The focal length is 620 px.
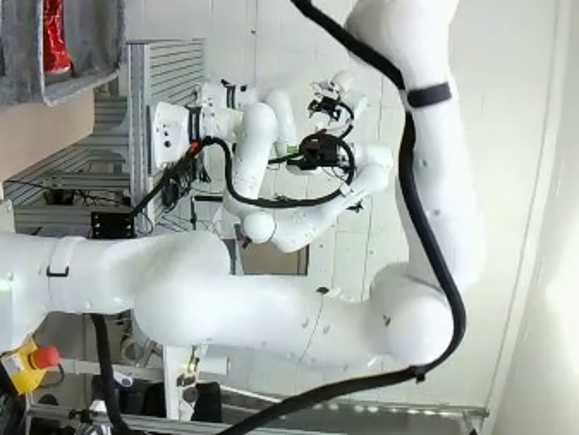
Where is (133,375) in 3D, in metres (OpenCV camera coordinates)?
(-0.554, 0.554, 2.111)

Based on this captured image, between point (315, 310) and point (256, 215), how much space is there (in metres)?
1.074

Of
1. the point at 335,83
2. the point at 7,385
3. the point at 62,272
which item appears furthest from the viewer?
the point at 335,83

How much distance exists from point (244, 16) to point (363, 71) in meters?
0.740

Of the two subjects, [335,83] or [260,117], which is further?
[335,83]

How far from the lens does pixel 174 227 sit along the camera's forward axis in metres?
2.422

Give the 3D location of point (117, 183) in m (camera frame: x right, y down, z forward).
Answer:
(-0.642, -0.138, 2.286)

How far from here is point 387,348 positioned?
0.794 metres

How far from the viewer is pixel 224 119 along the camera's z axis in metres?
2.049

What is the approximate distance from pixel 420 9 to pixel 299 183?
1450mm

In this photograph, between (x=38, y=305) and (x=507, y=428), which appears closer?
(x=38, y=305)

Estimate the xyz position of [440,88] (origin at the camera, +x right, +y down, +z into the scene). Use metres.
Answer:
(0.184, -0.159, 0.739)

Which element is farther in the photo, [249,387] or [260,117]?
[249,387]

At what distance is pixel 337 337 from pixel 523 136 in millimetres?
2959

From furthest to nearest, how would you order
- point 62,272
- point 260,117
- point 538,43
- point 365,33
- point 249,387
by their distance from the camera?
point 249,387 > point 538,43 > point 260,117 > point 62,272 > point 365,33

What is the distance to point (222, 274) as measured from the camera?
848 millimetres

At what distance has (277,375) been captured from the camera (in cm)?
390.5

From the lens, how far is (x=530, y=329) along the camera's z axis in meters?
3.441

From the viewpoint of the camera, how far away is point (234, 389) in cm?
388.7

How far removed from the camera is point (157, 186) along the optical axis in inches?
78.38

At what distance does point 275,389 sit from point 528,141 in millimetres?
2201

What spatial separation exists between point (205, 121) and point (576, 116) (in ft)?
6.776

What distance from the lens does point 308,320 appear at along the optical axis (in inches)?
31.86
